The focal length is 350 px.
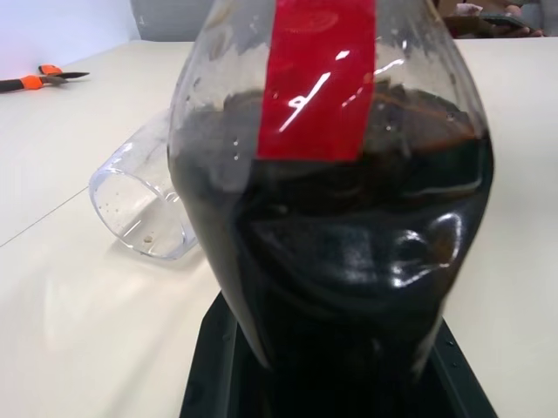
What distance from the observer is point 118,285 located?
194 mm

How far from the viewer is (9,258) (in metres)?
0.22

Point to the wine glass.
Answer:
[143, 209]

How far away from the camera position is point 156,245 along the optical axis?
0.21 metres

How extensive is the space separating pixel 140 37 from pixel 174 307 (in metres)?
0.91

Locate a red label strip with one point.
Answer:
(319, 79)

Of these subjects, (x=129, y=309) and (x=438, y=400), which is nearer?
(x=438, y=400)

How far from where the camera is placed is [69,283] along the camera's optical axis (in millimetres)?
198

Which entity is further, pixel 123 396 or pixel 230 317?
pixel 123 396

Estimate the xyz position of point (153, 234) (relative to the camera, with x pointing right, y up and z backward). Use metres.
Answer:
(-0.080, -0.015, -0.216)

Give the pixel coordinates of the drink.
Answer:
(348, 252)

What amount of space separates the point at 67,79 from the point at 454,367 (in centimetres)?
70.6

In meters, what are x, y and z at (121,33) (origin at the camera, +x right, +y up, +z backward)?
(-0.391, 0.436, -0.828)

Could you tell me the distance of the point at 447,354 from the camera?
0.07m

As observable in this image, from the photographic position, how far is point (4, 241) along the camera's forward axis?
0.24 m

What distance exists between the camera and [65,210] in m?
0.26

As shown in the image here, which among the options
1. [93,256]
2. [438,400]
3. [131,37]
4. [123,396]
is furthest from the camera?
[131,37]

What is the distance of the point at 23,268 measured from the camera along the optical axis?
211 millimetres

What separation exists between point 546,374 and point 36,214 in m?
0.33

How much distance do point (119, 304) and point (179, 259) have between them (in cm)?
4.1
